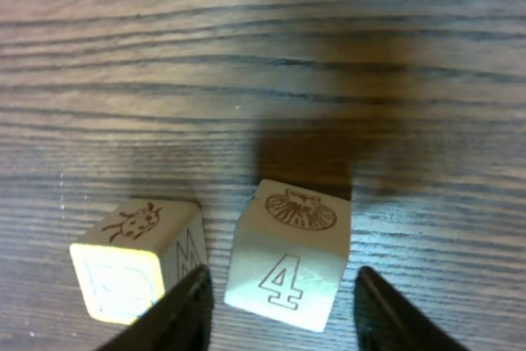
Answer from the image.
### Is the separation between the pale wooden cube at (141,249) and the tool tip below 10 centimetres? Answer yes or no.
yes

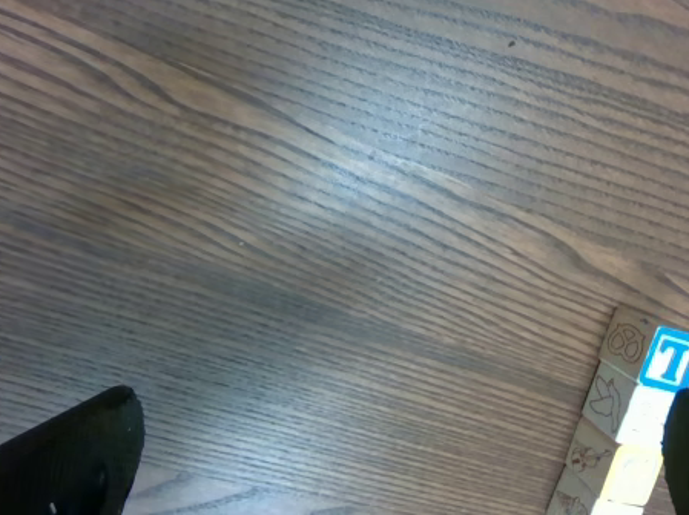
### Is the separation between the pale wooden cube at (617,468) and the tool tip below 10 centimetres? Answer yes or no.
no

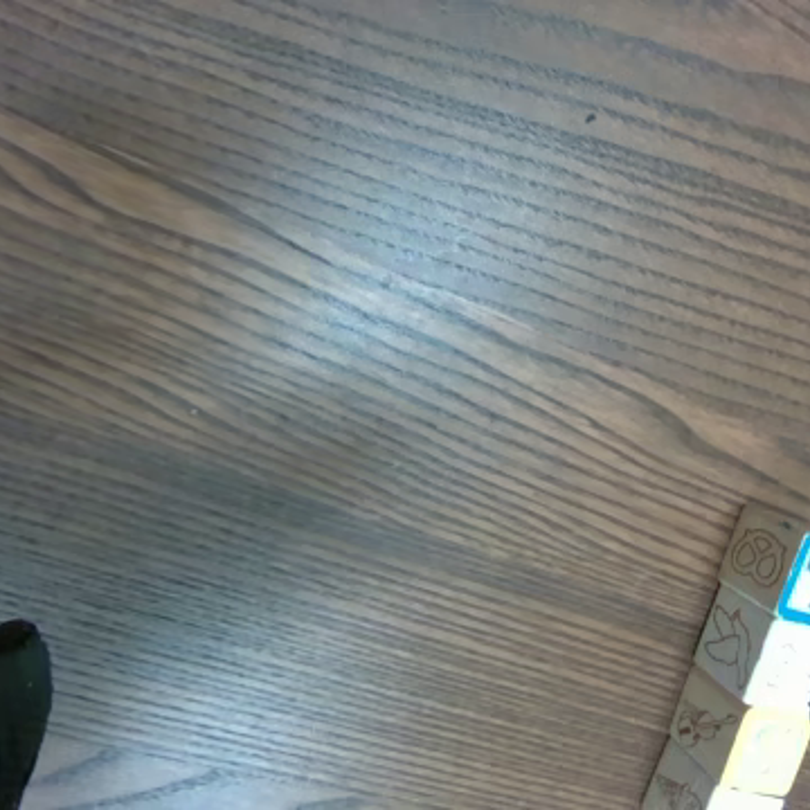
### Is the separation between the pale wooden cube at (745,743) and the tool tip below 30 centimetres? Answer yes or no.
yes

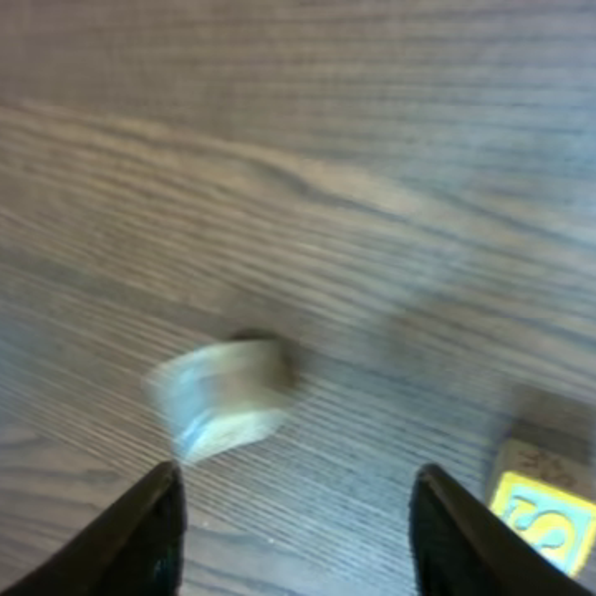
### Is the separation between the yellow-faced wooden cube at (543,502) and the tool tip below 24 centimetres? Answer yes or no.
yes

